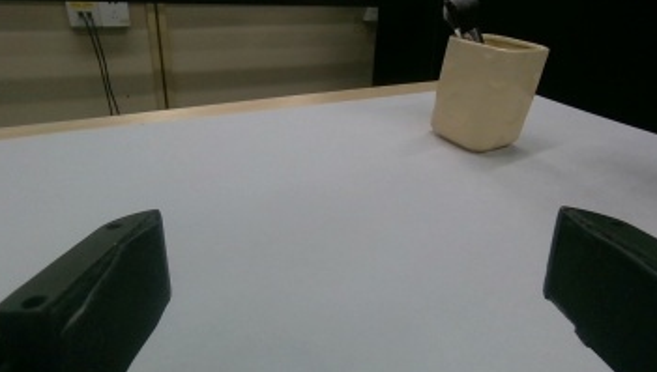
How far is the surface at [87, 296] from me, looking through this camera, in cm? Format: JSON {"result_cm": 6.2}
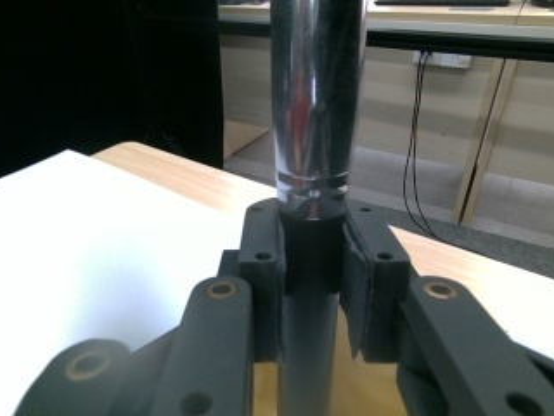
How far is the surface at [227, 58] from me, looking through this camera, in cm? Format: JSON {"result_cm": 163.6}
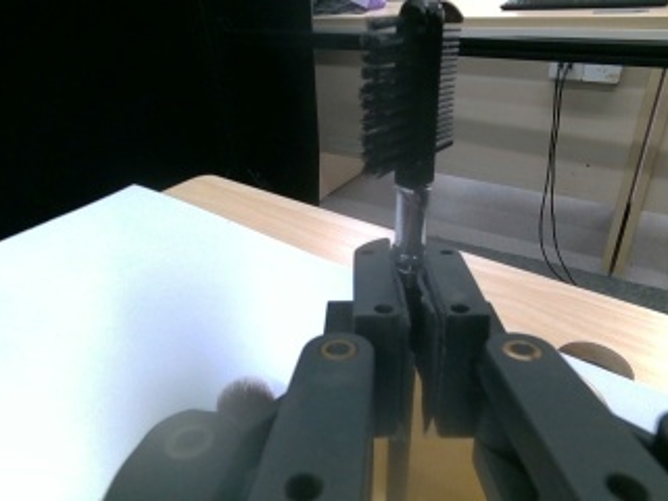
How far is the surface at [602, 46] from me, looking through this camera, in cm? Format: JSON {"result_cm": 77.9}
